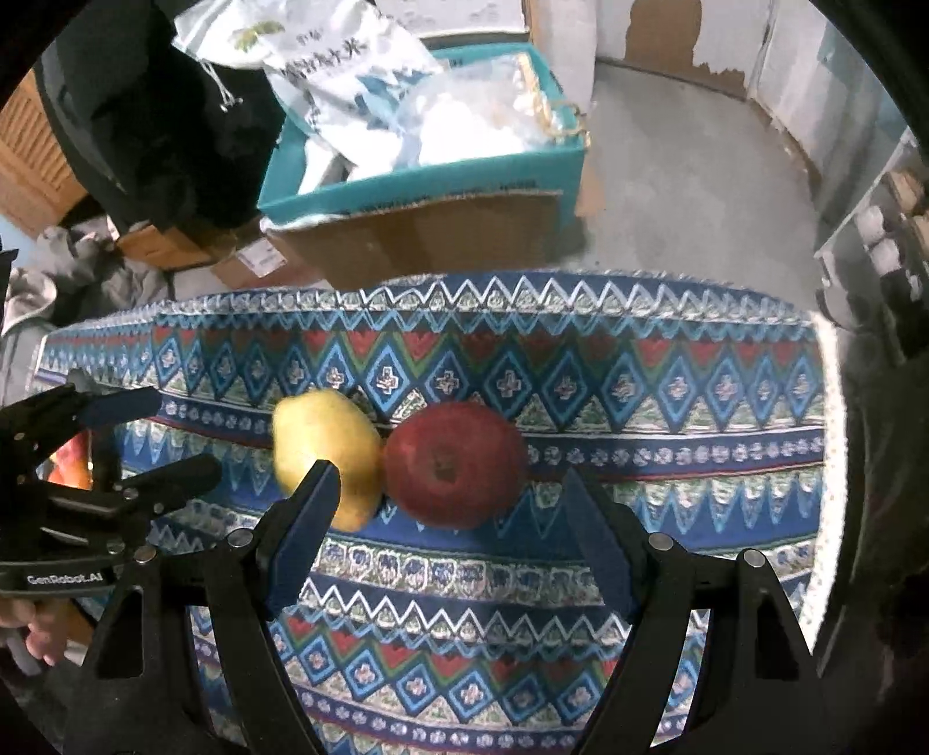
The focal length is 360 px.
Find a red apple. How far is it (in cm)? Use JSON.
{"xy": [456, 465], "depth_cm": 15.5}
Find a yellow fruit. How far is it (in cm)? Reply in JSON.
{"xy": [314, 425], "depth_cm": 17.1}
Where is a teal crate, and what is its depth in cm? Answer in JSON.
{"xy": [553, 169], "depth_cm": 29.7}
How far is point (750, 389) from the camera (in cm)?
17.3
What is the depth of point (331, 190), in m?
0.311
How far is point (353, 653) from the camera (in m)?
0.183
